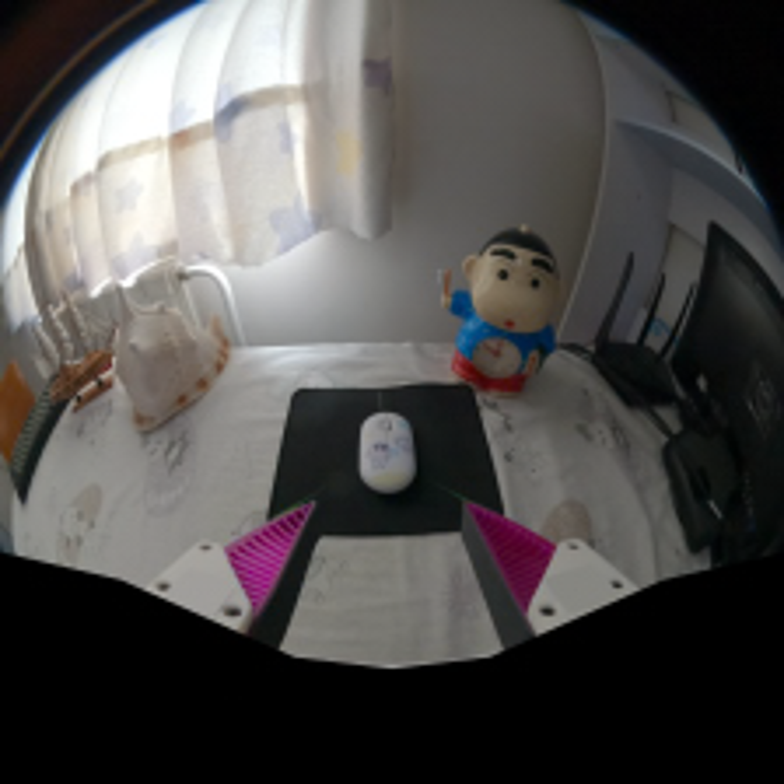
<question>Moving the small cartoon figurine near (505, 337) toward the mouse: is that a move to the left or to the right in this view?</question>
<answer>left</answer>
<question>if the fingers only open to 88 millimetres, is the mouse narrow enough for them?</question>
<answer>Yes.</answer>
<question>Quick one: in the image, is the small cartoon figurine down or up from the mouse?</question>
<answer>up</answer>
